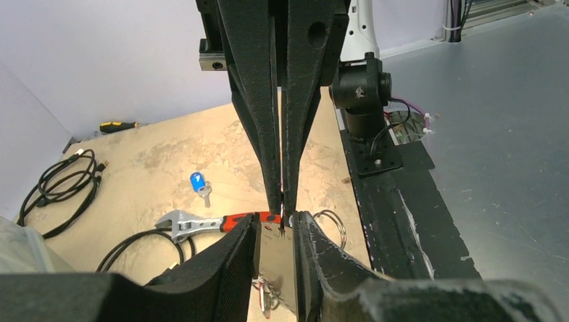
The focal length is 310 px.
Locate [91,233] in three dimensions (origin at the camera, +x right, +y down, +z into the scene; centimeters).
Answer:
(-34.9, 13.2, 57.1)

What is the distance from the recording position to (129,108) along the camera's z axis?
0.852 m

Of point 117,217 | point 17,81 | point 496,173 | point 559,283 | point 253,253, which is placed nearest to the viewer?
point 253,253

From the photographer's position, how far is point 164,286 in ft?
0.210

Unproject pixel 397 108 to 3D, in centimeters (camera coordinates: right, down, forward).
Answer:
(21.1, -9.8, 57.7)

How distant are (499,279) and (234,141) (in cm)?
50.1

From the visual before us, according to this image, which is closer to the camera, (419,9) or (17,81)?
(419,9)

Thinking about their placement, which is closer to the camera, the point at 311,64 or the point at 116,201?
the point at 311,64

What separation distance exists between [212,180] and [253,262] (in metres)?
0.480

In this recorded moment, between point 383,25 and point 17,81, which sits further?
point 17,81

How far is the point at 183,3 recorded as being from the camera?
0.674m

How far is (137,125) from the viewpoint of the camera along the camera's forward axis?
2.862 feet

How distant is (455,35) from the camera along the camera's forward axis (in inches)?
26.95

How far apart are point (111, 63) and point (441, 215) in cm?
78.6

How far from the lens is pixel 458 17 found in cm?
66.7

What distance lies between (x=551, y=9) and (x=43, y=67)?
1192 millimetres

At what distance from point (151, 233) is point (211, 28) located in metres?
0.448

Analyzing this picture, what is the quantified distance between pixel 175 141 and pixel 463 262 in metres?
0.608

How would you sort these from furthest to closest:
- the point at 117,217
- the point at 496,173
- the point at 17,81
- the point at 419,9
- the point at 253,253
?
1. the point at 17,81
2. the point at 419,9
3. the point at 117,217
4. the point at 496,173
5. the point at 253,253

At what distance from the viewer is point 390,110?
0.579 metres

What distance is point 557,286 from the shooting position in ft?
1.001

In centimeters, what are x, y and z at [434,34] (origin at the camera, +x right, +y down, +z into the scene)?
(35.2, -29.6, 72.0)

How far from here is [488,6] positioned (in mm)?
766
